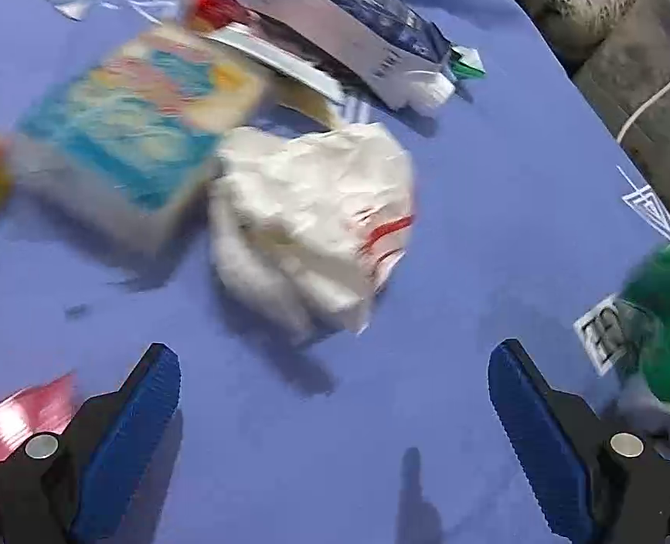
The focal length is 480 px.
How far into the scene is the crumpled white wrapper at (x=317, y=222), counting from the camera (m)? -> 0.141 metres
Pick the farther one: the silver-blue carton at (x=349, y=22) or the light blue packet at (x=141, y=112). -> the silver-blue carton
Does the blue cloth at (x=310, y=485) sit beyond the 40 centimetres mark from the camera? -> no
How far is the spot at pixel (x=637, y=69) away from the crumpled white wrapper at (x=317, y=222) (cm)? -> 64.7 centimetres
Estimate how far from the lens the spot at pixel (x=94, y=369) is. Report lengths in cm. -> 13.7 centimetres
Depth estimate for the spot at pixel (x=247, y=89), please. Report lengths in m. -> 0.185 metres
